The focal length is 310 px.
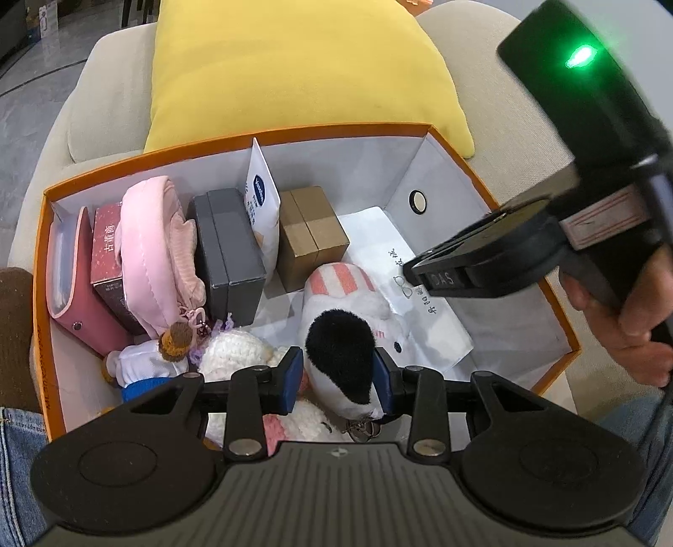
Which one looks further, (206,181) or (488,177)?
(488,177)

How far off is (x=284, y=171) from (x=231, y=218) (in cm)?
5.4

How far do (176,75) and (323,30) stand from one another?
8.25 inches

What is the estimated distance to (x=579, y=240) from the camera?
0.259 feet

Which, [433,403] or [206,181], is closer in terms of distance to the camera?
[433,403]

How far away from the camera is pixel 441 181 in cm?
24.8

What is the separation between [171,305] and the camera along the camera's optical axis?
0.136m

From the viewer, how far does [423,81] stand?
404 millimetres

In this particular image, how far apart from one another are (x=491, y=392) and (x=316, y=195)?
18.5 cm

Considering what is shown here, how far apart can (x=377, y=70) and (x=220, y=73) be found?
0.701 feet

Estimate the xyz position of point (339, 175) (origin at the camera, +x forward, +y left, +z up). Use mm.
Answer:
(241, -2, 87)

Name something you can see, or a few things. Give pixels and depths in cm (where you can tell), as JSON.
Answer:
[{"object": "orange box", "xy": [246, 140], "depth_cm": 17.1}, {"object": "glasses drawing", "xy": [399, 282]}, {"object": "pink case", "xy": [67, 268], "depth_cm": 12.1}, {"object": "white sachet", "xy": [263, 202], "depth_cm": 17.1}, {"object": "brown carton", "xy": [311, 235], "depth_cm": 20.9}, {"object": "red carton", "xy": [107, 252], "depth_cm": 13.8}]

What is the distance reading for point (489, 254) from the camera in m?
0.098

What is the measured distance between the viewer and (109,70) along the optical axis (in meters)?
0.320

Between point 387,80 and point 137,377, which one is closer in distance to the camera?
point 137,377

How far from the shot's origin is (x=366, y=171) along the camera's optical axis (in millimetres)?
254

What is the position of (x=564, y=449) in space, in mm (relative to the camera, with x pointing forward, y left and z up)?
(50, -51, -37)

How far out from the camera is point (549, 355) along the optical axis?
179mm
